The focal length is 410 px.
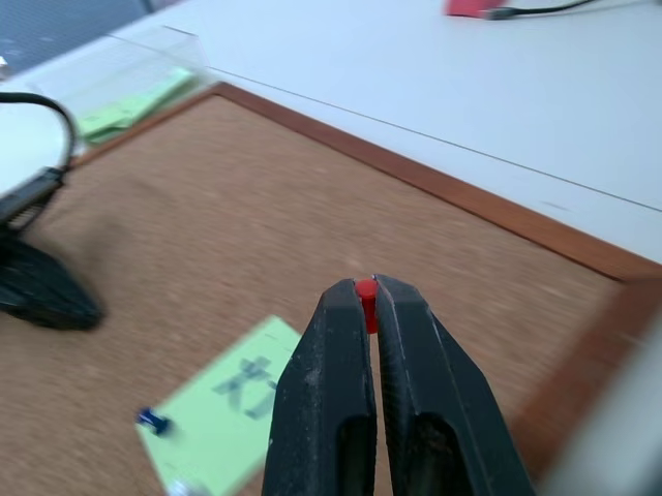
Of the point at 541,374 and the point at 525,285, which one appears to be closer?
the point at 541,374

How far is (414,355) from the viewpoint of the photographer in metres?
0.067

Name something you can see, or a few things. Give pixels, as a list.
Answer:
- red pushpin [366,297]

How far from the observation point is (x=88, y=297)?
0.694 ft

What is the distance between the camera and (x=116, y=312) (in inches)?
8.41

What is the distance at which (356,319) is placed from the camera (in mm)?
76

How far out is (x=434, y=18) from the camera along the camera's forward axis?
1.494 ft

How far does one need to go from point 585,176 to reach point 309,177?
0.548ft

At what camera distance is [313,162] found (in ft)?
0.891

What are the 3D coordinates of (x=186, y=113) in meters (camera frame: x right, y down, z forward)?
(-0.128, -0.126, 0.373)

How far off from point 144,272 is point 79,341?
1.87 inches

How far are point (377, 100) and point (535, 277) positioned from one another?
0.758 ft

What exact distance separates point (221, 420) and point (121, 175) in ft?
0.758

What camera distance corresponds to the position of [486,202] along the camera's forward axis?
0.213m

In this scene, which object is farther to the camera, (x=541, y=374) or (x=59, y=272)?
(x=59, y=272)

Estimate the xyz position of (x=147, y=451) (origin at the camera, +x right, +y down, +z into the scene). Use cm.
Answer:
(-7.0, 7.9, 15.9)

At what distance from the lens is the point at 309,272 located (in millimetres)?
206

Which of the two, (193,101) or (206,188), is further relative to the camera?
(193,101)
